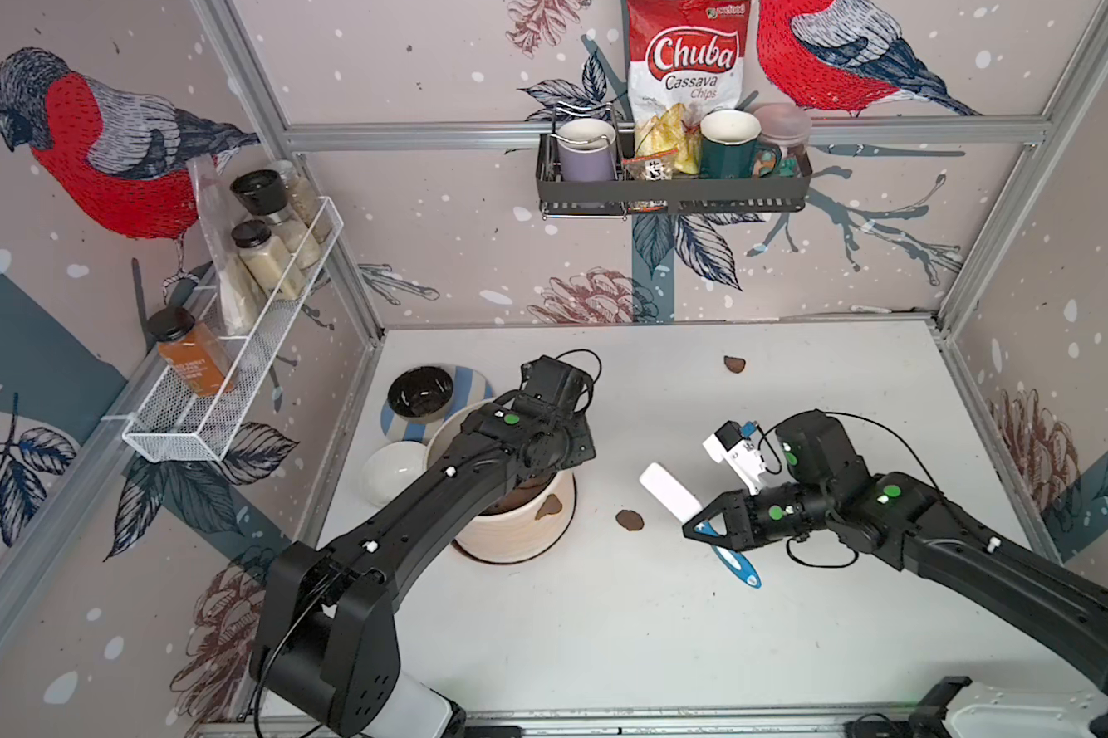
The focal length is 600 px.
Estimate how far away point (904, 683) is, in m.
0.80
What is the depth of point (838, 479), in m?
0.61
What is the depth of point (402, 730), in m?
0.57
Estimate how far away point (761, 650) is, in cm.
83.2
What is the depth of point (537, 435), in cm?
61.7
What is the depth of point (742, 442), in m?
0.71
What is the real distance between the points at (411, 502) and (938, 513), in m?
0.47
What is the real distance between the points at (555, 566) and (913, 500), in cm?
53.7
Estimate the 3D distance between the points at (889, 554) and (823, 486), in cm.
8.5
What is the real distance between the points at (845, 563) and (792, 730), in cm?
28.4
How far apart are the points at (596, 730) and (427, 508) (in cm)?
45.9
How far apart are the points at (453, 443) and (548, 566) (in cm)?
40.0
